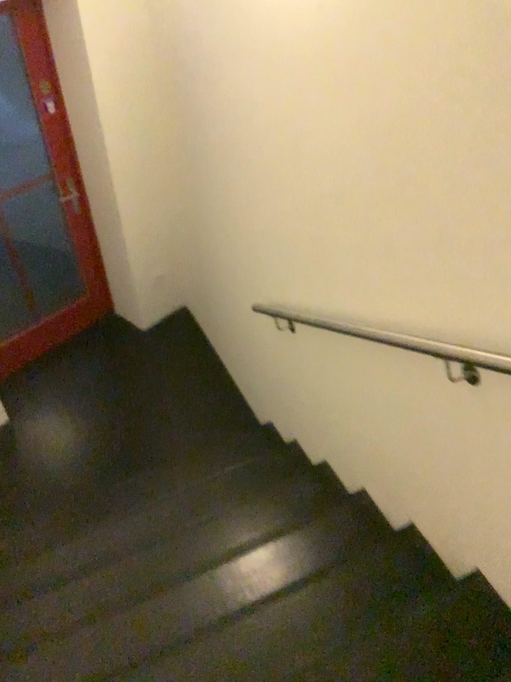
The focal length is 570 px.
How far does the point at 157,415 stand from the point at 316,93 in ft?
7.41

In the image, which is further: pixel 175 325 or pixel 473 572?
pixel 175 325

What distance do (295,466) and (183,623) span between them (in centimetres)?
102

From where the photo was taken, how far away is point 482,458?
152cm

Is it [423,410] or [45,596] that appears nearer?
[423,410]

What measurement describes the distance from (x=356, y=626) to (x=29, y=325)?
9.48 feet

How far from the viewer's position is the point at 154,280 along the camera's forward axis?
3.76 meters

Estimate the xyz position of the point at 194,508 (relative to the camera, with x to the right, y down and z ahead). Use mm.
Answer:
(-272, 792, 2586)

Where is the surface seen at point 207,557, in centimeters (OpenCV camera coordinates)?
(-18, 85, 219)

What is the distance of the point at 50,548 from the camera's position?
2.52m

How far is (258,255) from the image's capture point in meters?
2.58

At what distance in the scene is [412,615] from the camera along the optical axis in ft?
5.57

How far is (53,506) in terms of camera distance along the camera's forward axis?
114 inches

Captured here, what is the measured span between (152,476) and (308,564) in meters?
1.20

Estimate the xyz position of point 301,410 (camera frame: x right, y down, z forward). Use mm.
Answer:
(219, 360, 2695)

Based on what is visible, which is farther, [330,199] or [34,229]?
[34,229]

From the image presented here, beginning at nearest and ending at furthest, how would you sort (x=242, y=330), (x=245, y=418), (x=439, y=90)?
1. (x=439, y=90)
2. (x=242, y=330)
3. (x=245, y=418)

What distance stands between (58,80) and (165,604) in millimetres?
2587

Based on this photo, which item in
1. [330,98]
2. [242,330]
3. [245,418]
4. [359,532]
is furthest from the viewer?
[245,418]

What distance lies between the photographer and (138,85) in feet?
9.85

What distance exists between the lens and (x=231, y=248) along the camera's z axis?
9.47ft

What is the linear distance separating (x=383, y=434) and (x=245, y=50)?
1465 mm

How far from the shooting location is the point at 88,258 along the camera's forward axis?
373 centimetres
